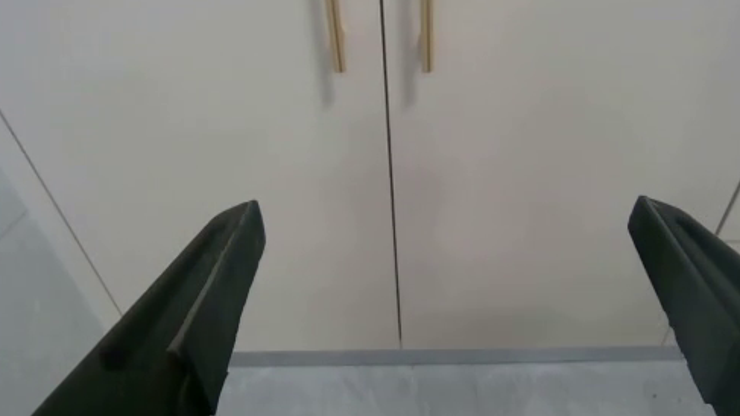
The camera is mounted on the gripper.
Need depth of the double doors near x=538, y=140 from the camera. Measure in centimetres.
52.6 cm
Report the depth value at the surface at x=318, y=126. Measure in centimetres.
53.1 cm
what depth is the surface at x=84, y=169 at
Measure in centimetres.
57.8 cm
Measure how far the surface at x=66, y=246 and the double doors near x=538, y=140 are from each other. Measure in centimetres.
58.4 cm
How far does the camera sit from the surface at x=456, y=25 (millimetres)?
461 mm
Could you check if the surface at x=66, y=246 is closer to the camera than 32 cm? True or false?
False
